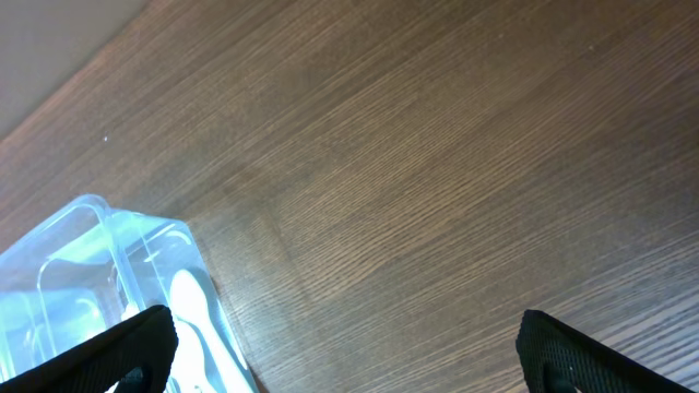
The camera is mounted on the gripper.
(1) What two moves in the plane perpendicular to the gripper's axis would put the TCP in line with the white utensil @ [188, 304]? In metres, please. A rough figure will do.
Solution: 0.15 metres left, then 0.16 metres down.
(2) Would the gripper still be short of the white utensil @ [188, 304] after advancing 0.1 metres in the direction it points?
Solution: Yes.
